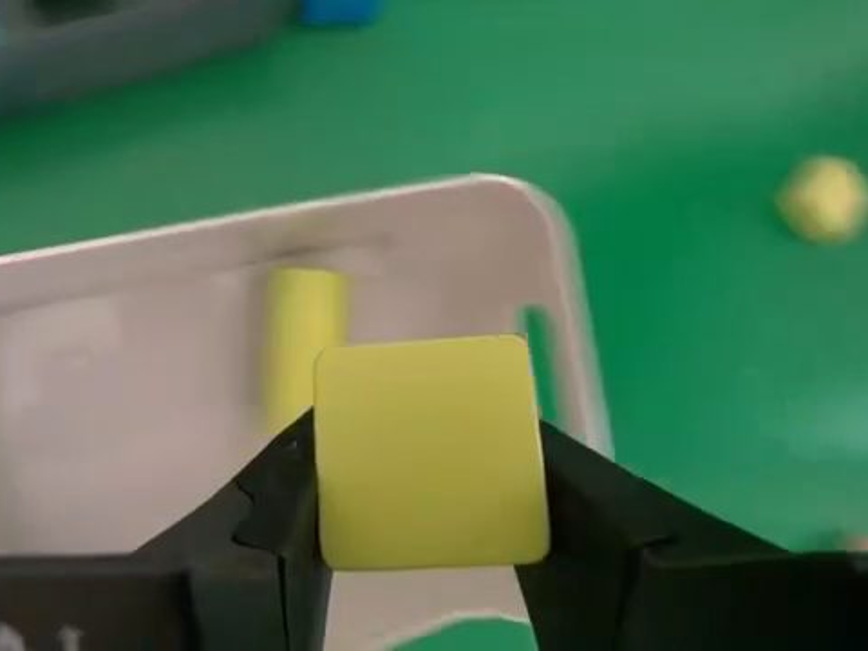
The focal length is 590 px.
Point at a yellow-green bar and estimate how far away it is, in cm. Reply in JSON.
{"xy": [301, 335], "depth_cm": 20.4}
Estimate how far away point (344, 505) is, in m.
0.076
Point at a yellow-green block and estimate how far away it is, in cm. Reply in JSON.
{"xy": [429, 451], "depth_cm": 7.7}
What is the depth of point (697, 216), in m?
0.294
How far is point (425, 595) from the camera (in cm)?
20.5
